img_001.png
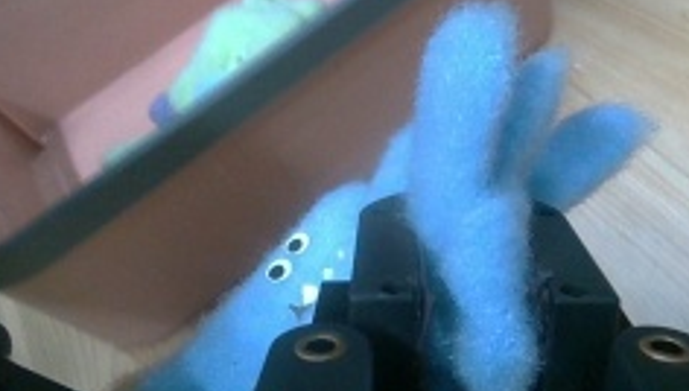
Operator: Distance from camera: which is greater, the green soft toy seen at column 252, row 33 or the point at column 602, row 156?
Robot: Looks like the green soft toy seen at column 252, row 33.
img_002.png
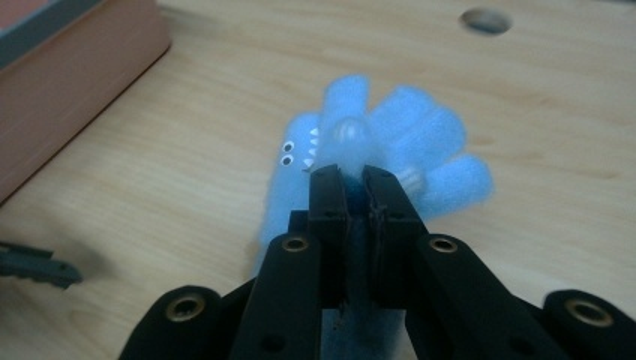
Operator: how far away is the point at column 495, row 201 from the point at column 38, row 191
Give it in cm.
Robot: My estimate is 32.6 centimetres.
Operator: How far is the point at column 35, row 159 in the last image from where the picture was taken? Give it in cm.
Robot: I'd estimate 24.1 centimetres.
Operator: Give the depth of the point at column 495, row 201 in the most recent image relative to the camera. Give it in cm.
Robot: Roughly 21.9 centimetres.
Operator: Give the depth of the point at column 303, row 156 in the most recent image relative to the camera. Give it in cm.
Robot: Estimated at 14.9 centimetres.
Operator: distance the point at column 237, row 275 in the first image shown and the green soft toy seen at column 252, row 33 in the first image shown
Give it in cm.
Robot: The distance is about 10.2 centimetres.
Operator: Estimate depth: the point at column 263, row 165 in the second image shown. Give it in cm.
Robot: The camera is 24.3 centimetres from the point at column 263, row 165 in the second image shown.
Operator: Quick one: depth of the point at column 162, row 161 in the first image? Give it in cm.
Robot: It's 20.3 centimetres away.
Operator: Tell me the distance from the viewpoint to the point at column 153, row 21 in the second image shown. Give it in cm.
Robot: I'd say 29.7 centimetres.
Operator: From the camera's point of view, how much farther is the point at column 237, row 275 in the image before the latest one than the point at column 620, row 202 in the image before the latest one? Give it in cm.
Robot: The point at column 237, row 275 in the image before the latest one is 3.6 centimetres farther back.
